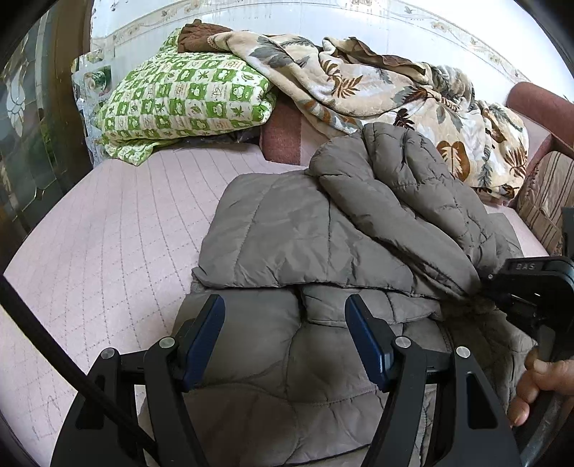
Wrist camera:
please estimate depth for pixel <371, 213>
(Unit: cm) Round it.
19 centimeters.
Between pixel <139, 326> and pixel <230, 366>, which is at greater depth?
Pixel <139, 326>.
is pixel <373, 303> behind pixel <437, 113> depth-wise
No.
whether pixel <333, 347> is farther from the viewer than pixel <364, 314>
Yes.
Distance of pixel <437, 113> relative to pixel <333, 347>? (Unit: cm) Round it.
57 centimeters.
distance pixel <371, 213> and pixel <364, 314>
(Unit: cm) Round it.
12 centimeters.
